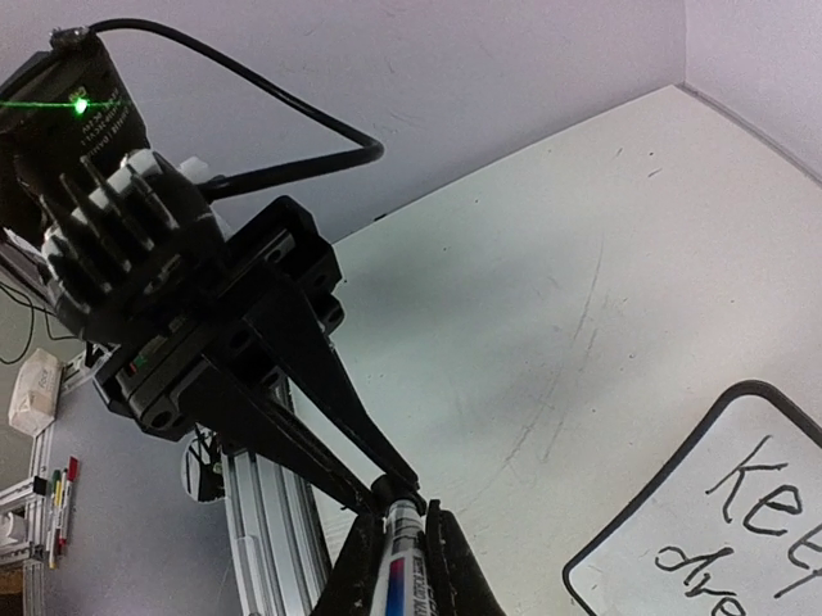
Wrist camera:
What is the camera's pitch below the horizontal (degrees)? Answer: Roughly 50 degrees.
